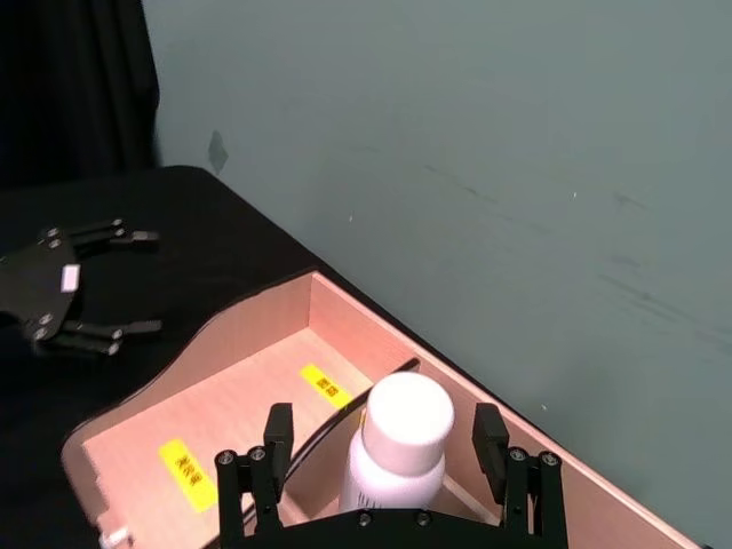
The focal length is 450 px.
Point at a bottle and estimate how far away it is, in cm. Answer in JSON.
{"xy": [395, 468], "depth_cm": 17.7}
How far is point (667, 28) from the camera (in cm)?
26.6
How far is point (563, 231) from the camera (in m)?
0.353
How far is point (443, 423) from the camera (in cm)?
17.4
